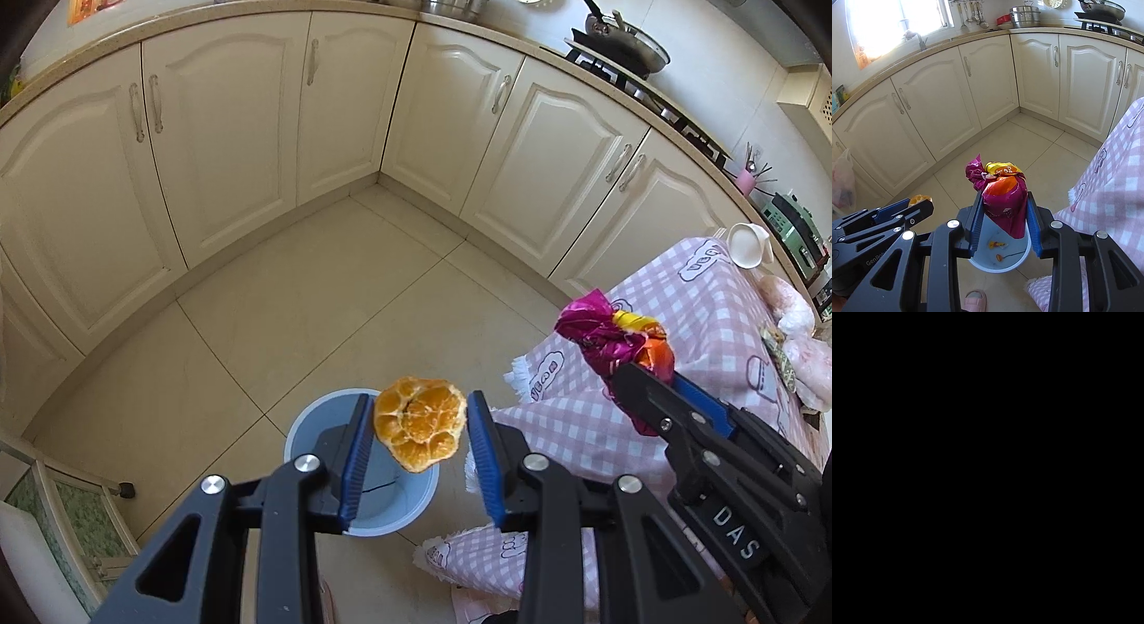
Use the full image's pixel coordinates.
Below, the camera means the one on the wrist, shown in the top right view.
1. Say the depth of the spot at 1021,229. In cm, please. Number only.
10.9
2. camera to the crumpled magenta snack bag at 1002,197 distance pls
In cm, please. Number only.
10.4
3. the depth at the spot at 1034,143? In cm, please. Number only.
111.0
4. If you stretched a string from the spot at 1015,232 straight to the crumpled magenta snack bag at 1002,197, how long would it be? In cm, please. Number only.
3.5
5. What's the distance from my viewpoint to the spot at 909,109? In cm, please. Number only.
77.1
